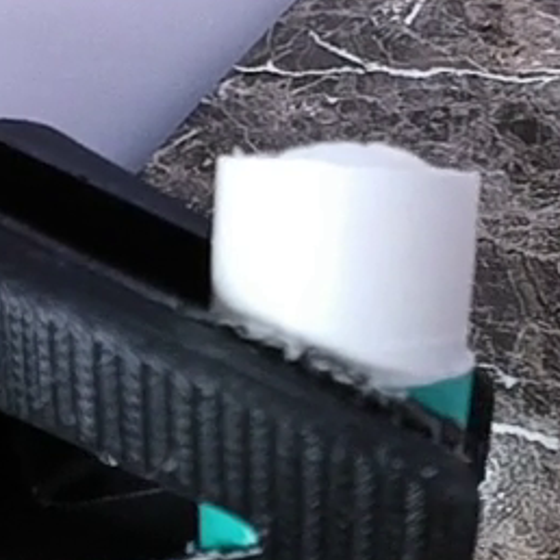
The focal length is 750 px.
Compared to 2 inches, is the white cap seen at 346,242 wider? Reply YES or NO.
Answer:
NO
